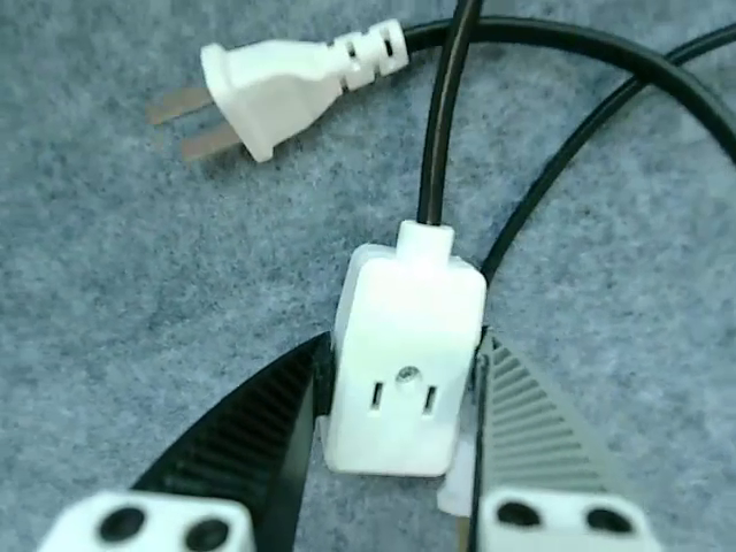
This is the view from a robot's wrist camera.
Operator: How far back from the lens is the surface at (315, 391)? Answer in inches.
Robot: 4.6 inches
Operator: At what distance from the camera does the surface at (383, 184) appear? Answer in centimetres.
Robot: 12.2 centimetres
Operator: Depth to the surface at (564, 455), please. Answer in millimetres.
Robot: 87 millimetres
